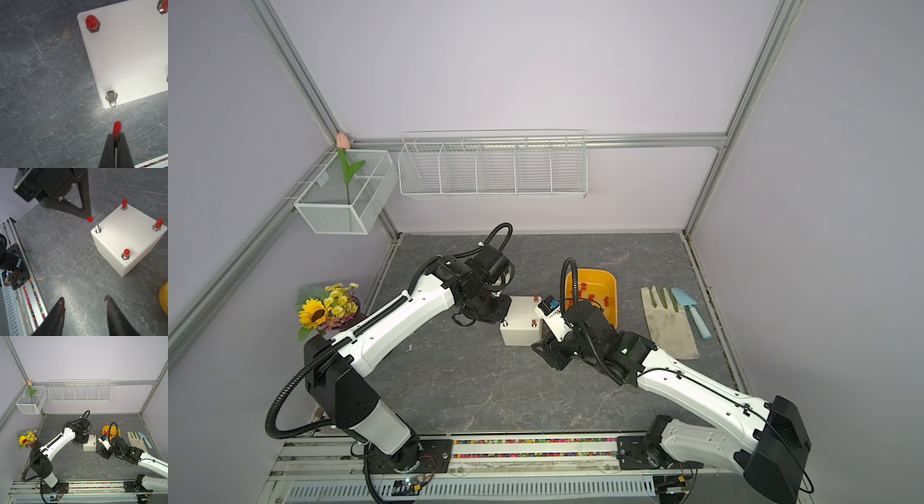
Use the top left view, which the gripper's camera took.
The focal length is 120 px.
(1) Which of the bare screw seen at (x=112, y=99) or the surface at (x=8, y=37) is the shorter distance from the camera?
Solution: The bare screw seen at (x=112, y=99) sits closer.
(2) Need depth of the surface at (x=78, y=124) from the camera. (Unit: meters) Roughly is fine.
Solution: Somewhere near 0.28 meters.
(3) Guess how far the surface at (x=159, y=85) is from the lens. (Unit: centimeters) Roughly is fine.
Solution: That's 13 centimeters.
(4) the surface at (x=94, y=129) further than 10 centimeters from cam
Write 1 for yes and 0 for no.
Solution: 1
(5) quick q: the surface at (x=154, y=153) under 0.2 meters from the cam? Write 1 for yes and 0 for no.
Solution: 0
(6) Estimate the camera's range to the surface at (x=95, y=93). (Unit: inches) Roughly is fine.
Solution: Roughly 10 inches.
